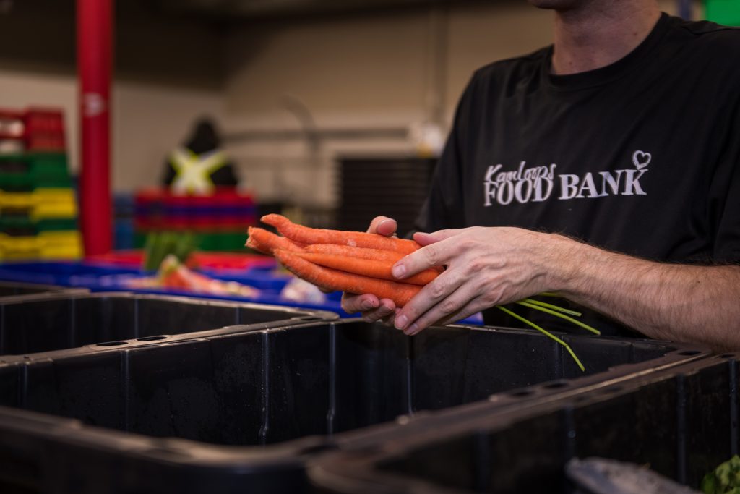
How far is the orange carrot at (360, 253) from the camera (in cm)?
143.6
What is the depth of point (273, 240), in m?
1.442
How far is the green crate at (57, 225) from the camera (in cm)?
534.4
